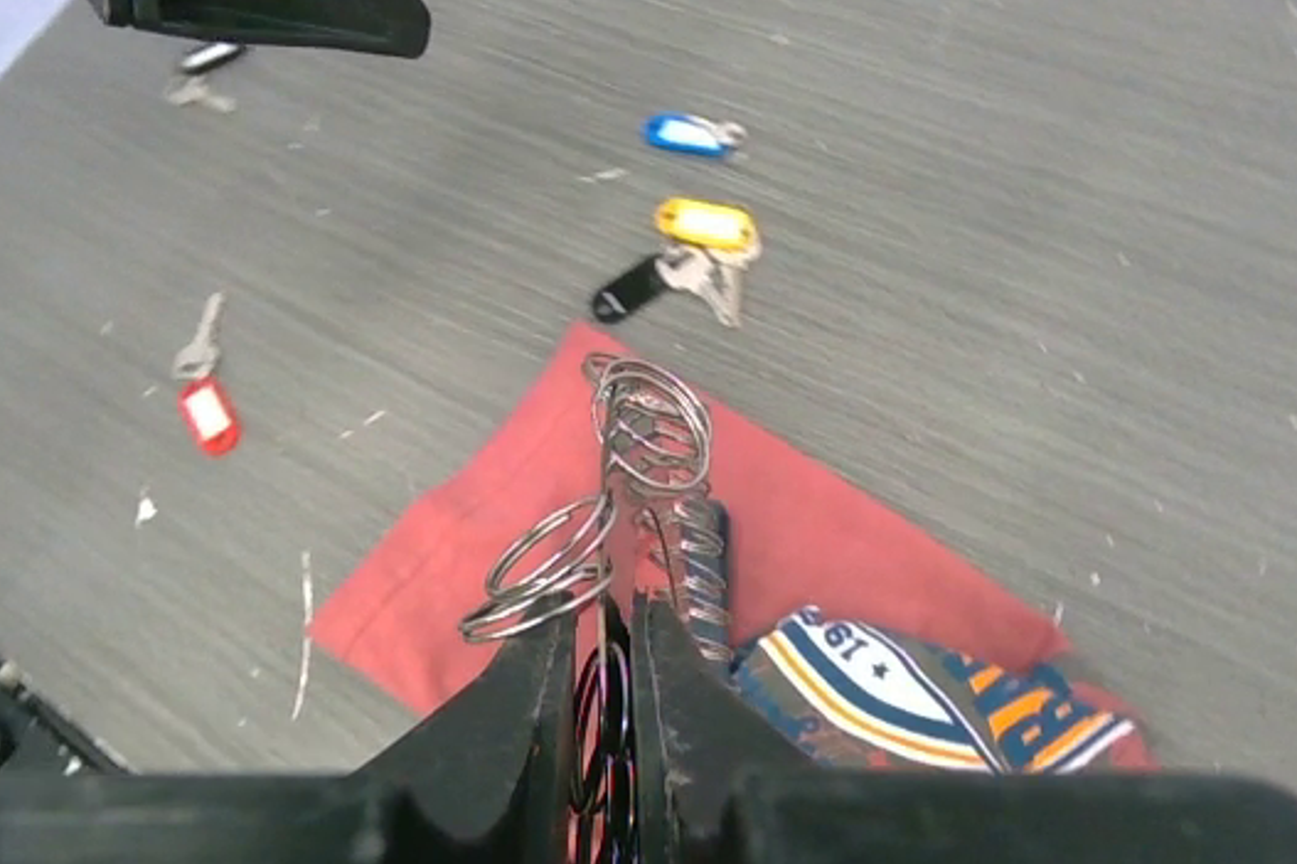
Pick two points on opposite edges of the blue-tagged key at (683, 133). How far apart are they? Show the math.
True size ~ 5.1 cm
Opposite edges: (645, 127), (740, 143)
Size in the image = sqrt((740 - 645)**2 + (143 - 127)**2) = 96 px
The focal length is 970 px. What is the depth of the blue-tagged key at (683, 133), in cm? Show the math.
Depth = focal length * true size / size in the image = 970 * 5.1 / 96 = 51.5 cm
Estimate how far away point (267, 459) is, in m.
0.486
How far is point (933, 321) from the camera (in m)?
0.442
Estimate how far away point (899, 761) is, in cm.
32.9
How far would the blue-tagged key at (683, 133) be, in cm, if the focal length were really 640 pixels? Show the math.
Depth = focal length * true size / size in the image = 640 * 5.1 / 96 = 34.0 cm
